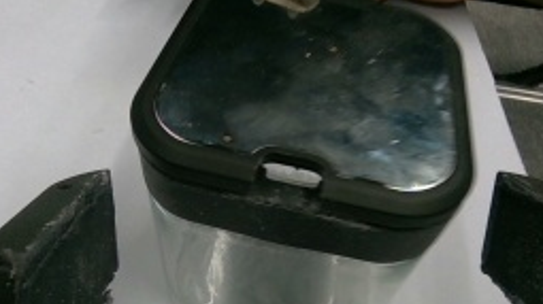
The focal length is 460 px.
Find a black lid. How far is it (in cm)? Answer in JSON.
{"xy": [320, 90], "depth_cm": 10.6}
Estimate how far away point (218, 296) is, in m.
0.134
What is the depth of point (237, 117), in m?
0.099
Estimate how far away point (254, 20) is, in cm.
12.2
